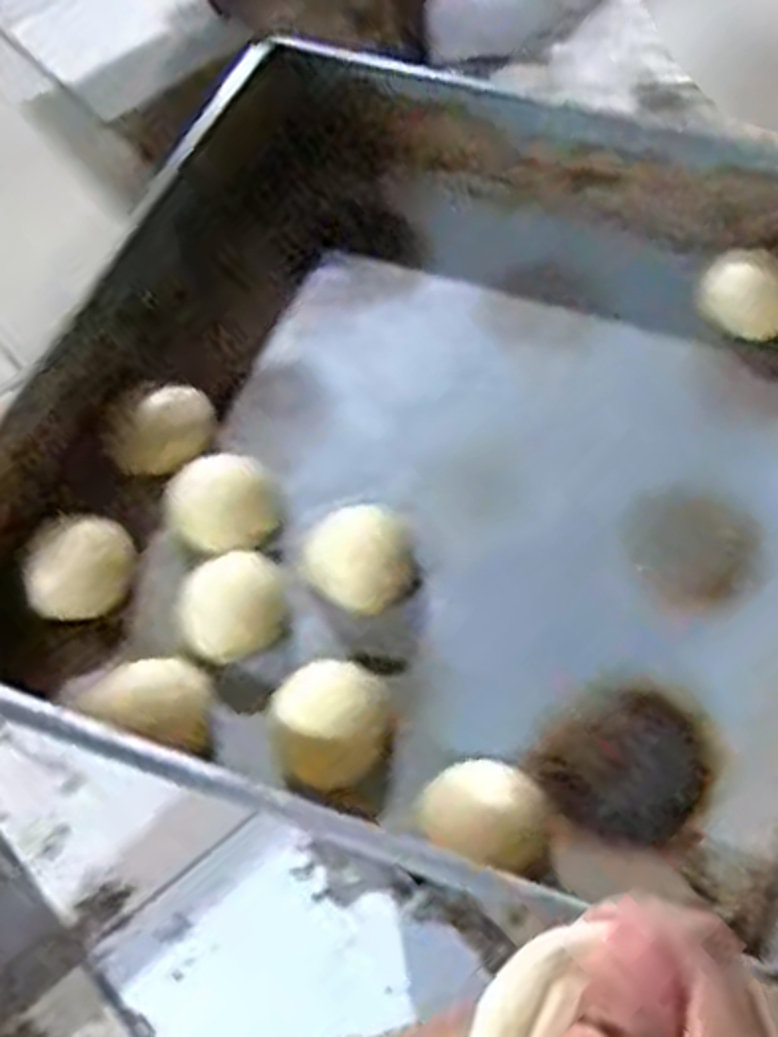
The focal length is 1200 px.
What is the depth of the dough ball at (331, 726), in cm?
55.4
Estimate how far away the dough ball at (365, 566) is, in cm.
59.4
